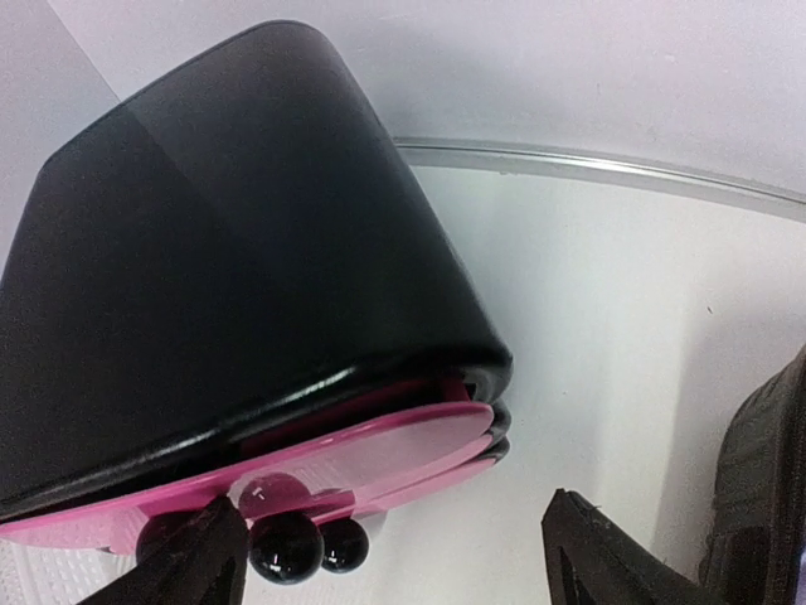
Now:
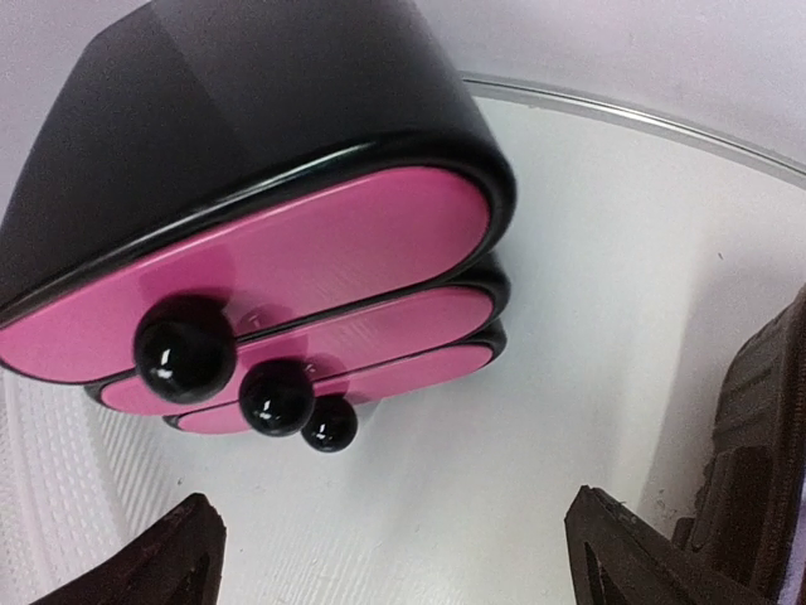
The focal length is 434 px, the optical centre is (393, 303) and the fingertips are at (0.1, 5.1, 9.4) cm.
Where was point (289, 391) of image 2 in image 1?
[297, 542]
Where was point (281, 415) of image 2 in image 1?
[291, 566]
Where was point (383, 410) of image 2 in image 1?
[391, 518]
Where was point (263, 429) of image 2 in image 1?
[275, 579]
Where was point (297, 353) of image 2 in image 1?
[301, 504]
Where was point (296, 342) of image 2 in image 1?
[296, 494]
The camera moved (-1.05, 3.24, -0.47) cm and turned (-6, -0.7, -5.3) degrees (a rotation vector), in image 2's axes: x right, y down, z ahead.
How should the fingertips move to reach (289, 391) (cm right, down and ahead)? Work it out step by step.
In image 1: (297, 542)
Lens distortion: too large to triangulate
Estimated depth ≈ 15.2 cm
Right of the camera ≈ -3.8 cm
Down from the camera ≈ 3.2 cm
From the fingertips = (right, down, depth) - fingertips = (-3.8, 3.2, 15.2) - (0.1, 5.1, 9.4) = (-3.9, -1.9, 5.8) cm
Between the fingers? no
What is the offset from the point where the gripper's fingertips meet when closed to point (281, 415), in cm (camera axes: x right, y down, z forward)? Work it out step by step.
In image 1: (291, 566)
Lens distortion: too large to triangulate
Estimated depth ≈ 15.0 cm
Right of the camera ≈ -4.1 cm
Down from the camera ≈ 4.0 cm
From the fingertips = (right, down, depth) - fingertips = (-4.1, 4.0, 15.0) - (0.1, 5.1, 9.4) = (-4.2, -1.1, 5.6) cm
Between the fingers? no
